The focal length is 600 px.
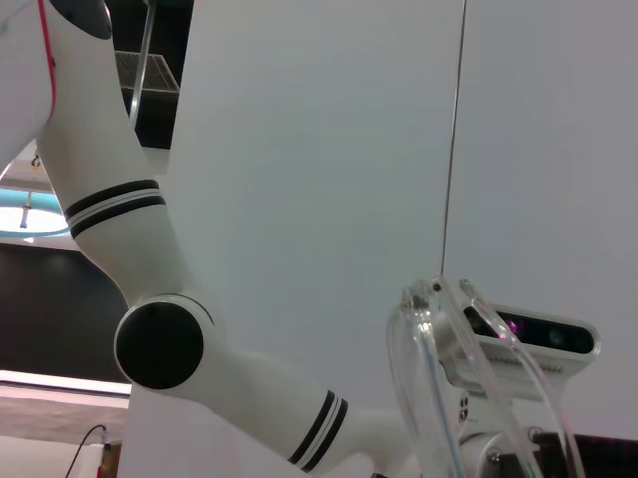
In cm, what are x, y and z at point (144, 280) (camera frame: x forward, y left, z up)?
(41.4, 12.4, -2.7)

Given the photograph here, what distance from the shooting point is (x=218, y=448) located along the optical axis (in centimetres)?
77.2

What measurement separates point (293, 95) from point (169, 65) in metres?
1.797

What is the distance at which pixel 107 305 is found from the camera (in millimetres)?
3076

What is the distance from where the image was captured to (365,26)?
822 mm

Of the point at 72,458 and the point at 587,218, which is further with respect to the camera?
the point at 72,458

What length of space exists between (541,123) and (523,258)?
0.594 feet

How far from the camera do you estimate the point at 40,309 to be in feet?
9.970

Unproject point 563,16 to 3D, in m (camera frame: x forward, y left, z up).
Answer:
(0.819, -0.320, 0.301)

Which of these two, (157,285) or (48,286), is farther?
(48,286)

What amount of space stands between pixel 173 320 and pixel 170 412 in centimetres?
43.8

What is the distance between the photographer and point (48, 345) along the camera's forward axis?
9.951 feet

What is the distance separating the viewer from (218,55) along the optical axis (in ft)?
2.709

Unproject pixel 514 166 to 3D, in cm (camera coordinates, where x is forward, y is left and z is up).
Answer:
(79.5, -24.8, 9.7)

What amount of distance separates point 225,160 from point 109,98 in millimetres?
393

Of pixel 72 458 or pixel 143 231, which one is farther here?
pixel 72 458

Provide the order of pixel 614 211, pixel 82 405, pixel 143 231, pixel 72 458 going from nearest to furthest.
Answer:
pixel 143 231, pixel 614 211, pixel 72 458, pixel 82 405

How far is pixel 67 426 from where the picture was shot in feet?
8.213

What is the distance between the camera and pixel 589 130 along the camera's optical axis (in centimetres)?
79.6

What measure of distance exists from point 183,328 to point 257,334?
397mm

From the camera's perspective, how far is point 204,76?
2.695 feet

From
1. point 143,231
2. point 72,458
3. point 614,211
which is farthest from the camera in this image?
point 72,458

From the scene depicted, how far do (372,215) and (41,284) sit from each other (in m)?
2.708
